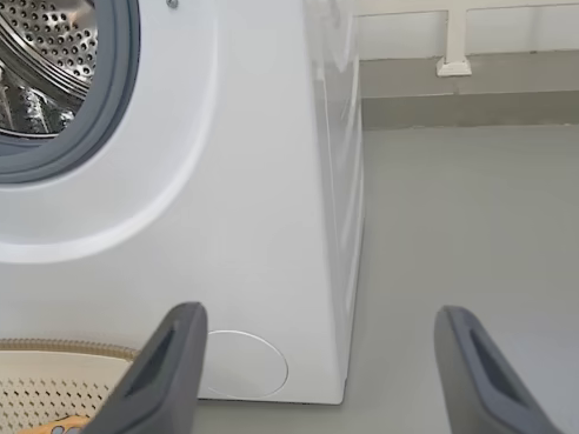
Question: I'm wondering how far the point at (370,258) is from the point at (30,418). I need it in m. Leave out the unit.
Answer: 0.472

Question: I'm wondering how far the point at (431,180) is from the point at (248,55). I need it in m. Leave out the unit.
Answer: 0.663

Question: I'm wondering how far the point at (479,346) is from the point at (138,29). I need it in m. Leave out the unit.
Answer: 0.392

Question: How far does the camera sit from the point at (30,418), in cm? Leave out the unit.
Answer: 61.4

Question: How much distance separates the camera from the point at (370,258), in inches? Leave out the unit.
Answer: 32.9

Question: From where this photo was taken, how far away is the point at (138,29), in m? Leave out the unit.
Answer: 0.425

